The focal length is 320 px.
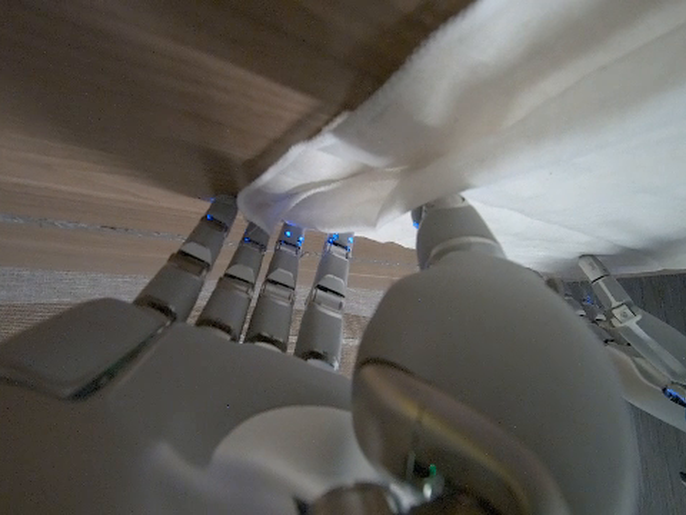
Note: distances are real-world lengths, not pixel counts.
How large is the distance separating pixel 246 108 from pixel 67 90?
54mm

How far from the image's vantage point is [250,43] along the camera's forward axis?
0.264 feet

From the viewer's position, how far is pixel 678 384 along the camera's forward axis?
1.024 ft

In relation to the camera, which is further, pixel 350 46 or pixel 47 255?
pixel 47 255

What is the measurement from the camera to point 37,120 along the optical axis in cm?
10.1

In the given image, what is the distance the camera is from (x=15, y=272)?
37.1 cm

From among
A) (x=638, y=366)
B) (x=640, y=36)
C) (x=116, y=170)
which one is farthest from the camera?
(x=638, y=366)

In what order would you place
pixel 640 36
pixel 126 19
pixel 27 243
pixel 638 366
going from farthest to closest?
pixel 638 366
pixel 27 243
pixel 640 36
pixel 126 19

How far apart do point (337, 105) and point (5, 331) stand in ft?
1.715

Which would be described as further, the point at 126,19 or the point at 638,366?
the point at 638,366

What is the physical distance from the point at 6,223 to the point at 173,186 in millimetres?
159

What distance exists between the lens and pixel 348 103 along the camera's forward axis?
0.350 feet

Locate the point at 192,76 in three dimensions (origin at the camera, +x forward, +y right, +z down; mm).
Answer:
(89, -44, -48)

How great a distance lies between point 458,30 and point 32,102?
5.04 inches

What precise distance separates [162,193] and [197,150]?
0.057 m

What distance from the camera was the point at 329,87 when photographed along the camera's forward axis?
0.323 ft

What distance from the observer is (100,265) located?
1.196 ft

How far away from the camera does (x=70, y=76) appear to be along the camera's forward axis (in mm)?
84

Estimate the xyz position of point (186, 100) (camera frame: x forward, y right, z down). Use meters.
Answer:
(0.098, -0.051, -0.046)

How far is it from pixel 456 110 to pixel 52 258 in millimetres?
416

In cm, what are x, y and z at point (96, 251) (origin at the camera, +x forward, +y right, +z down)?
(29.0, -24.7, -0.6)

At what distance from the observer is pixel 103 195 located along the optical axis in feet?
0.538

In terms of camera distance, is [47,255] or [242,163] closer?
[242,163]
